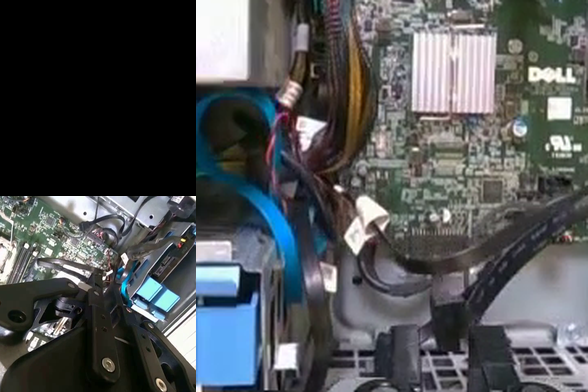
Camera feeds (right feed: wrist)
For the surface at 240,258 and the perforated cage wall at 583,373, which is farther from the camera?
the perforated cage wall at 583,373
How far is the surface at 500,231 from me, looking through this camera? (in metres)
0.344 m
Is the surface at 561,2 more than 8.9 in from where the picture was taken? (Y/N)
Y
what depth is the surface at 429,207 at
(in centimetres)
34.5 cm
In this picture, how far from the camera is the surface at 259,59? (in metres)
0.206 m
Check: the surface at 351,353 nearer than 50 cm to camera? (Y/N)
Y
